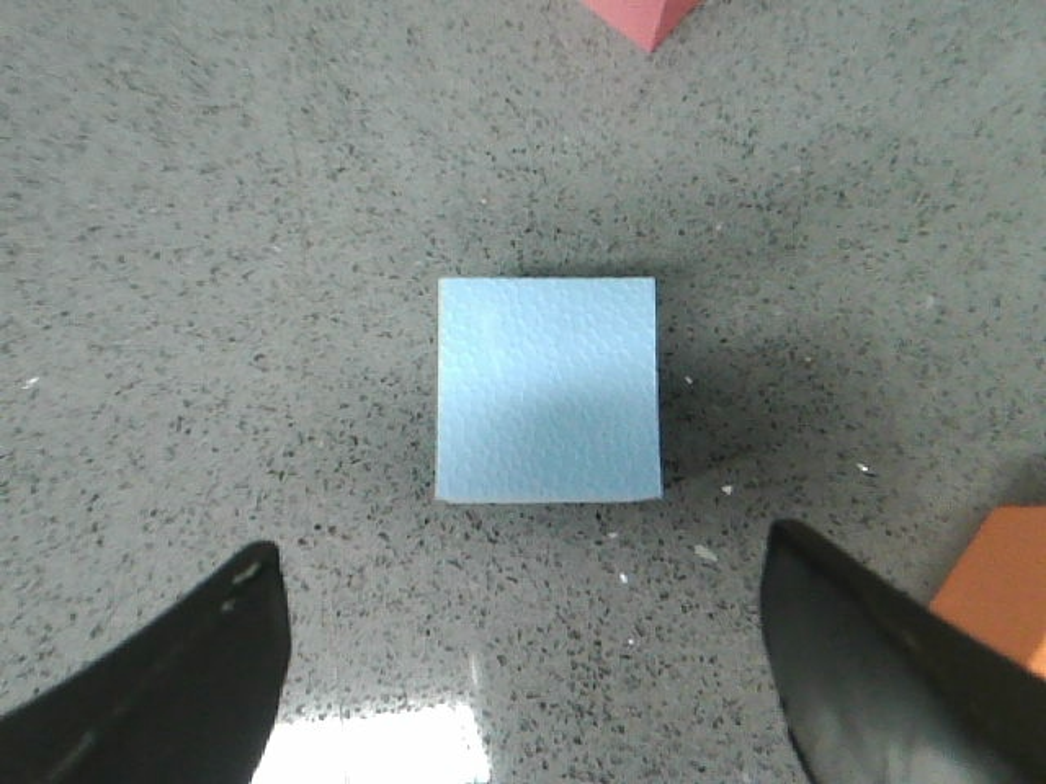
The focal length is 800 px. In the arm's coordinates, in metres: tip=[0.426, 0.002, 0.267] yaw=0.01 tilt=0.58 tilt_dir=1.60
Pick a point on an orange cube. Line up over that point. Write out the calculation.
Orange cube: at (992, 595)
Spot straight below the gripper: (543, 570)
Error right in the image ≈ 0.129 m
Error up in the image ≈ -0.008 m
Image right, in the arm's axes = (cos(yaw), sin(yaw)) = (cos(0.01), sin(0.01)) = (1.000, 0.010)
Image up, in the arm's axes = (-sin(yaw), cos(yaw)) = (-0.010, 1.000)
Move = error right × image right + error up × image up = 0.129 × (1.000, 0.010) + (-0.008) × (-0.010, 1.000) = (0.129, -0.007) m
New position = tip + move = (0.426, 0.002) + (0.129, -0.007) = (0.555, -0.005) m
Distance to move = √(0.129² + (-0.007)²) = 0.129 m
Lined up already (within 0.02 m)? 0.129 ≥ 0.02, so no
